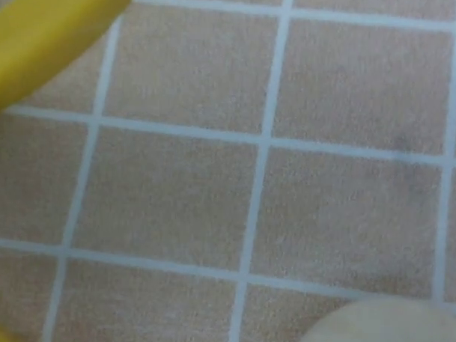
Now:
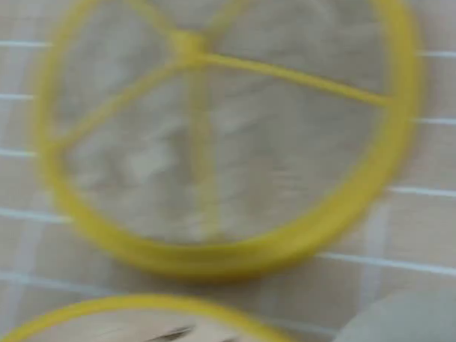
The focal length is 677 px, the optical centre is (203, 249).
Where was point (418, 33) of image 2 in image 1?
out of view
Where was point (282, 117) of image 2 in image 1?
out of view
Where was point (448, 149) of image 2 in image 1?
out of view
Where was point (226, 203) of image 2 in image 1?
out of view
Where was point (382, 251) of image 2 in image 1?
[113, 103]
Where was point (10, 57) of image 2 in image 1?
out of view
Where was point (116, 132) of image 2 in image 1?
out of view
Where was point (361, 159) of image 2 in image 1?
out of view
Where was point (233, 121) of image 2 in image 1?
out of view
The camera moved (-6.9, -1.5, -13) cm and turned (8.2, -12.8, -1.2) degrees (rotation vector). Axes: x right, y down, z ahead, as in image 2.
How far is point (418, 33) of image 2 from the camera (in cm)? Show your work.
In image 1: out of view, so can't triangulate
Estimated depth ≈ 36.6 cm
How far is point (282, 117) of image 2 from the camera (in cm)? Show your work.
In image 1: out of view, so can't triangulate
Estimated depth ≈ 34.4 cm
